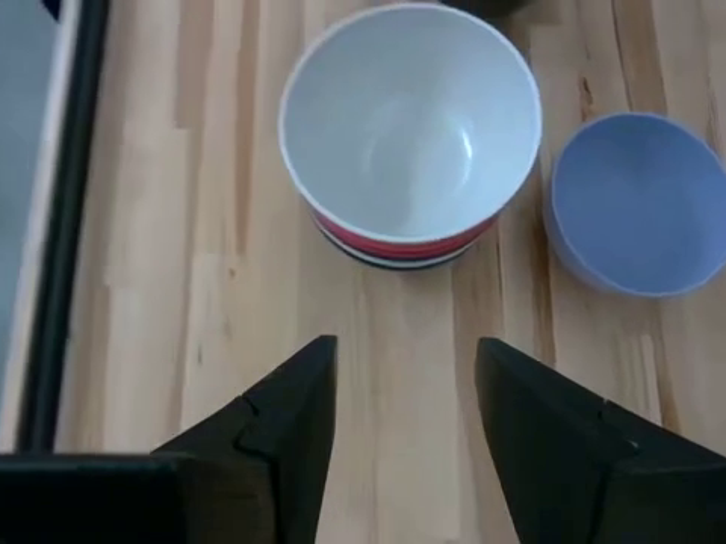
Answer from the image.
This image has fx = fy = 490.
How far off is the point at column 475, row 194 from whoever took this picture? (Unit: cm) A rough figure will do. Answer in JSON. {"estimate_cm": 30}
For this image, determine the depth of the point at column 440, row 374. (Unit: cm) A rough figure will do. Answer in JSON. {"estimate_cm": 41}
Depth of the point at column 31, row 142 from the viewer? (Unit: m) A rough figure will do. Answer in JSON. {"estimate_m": 1.38}
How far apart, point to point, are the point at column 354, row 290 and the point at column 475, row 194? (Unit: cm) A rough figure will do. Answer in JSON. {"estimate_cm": 16}
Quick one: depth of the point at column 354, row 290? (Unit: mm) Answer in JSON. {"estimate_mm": 423}
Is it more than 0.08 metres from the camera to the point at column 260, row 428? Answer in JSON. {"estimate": false}
